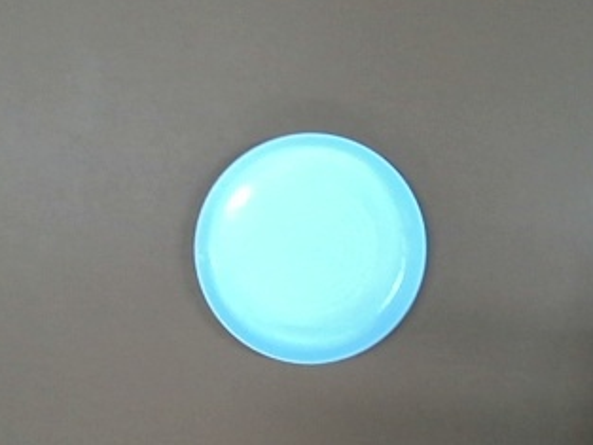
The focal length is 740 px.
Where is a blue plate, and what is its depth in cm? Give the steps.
Location: (311, 245)
Edge pixels: (227, 331), (392, 167)
Size in pixels = √((392 − 227)² + (331 − 167)²) = 233 px
Physical size ≈ 18.8 cm
Depth = focal length × physical size ÷ size in pixels = 740 × 18.8 ÷ 233 = 59.7 cm
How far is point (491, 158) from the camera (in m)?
0.596
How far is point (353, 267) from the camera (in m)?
0.606
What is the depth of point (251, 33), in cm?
59.7
